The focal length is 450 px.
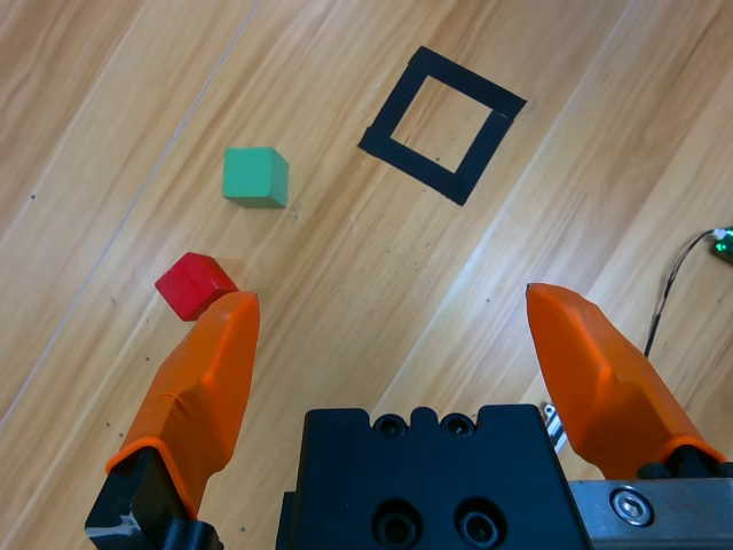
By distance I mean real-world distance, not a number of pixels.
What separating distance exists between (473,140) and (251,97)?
0.20 metres

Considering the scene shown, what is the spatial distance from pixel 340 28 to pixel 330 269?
8.44 inches

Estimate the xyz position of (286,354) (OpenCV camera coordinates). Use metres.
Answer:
(-0.066, 0.064, 0.381)

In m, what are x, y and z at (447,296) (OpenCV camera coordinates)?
(0.066, 0.014, 0.365)

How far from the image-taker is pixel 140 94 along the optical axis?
42.0 cm

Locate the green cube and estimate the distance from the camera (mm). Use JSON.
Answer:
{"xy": [254, 174], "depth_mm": 354}

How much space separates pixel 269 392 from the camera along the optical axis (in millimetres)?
381

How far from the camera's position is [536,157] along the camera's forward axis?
36.2cm

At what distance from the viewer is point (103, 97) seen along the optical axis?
42.6 centimetres

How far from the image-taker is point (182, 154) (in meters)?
0.41

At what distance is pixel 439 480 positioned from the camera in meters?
0.07

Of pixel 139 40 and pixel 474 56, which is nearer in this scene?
pixel 474 56

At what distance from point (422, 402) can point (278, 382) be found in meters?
0.12

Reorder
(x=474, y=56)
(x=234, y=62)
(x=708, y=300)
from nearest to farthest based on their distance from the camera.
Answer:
(x=708, y=300) < (x=474, y=56) < (x=234, y=62)

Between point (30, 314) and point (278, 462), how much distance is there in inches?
10.86

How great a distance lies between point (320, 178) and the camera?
1.273ft

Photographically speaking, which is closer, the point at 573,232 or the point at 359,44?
the point at 573,232

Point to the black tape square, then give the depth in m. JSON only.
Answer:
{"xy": [442, 123], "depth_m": 0.376}

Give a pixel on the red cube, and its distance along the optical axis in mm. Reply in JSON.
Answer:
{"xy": [194, 283], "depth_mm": 353}

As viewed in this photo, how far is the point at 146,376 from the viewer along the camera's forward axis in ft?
1.31
